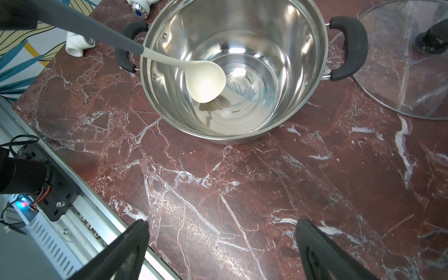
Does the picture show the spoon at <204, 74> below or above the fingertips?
above
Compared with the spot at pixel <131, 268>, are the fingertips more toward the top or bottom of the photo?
top
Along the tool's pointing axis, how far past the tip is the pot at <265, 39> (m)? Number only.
0.276
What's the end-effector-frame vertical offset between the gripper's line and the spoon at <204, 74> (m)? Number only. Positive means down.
-0.056
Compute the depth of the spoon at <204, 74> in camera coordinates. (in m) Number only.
0.289
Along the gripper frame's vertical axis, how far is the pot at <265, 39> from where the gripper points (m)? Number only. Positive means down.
-0.110
